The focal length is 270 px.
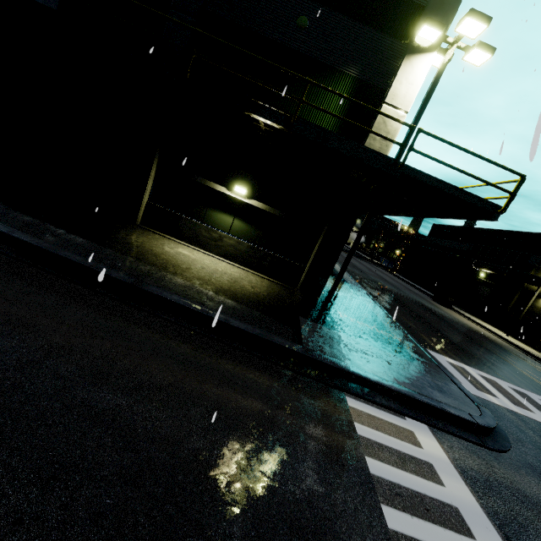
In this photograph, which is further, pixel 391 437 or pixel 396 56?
pixel 396 56

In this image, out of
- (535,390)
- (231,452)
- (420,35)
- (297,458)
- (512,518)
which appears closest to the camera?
(231,452)

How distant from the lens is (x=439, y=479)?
439 centimetres

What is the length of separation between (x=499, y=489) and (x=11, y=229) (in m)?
10.9

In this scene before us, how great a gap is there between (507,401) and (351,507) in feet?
30.7

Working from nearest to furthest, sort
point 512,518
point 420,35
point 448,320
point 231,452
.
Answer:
point 231,452
point 512,518
point 420,35
point 448,320

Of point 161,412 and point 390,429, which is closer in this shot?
point 161,412

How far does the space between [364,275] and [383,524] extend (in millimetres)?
26558

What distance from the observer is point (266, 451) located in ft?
11.7

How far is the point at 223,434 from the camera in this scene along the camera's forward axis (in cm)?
357

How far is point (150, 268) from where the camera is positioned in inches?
313

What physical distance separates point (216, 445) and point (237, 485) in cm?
52

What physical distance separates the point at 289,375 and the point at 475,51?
1157 centimetres

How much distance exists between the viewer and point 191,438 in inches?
131

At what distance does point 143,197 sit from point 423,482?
38.0 feet

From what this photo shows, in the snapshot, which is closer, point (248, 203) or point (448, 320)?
point (248, 203)

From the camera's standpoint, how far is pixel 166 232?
11.1 meters

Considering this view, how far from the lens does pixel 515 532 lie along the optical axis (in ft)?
13.0

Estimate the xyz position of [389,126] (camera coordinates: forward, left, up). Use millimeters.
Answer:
(9680, -4250, 5157)

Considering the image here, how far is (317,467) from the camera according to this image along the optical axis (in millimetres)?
3674

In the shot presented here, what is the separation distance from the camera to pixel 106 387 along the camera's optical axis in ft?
11.6

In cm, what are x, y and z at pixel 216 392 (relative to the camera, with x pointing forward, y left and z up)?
(422, 84, -191)

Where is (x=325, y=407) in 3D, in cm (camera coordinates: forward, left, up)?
(495, -101, -252)
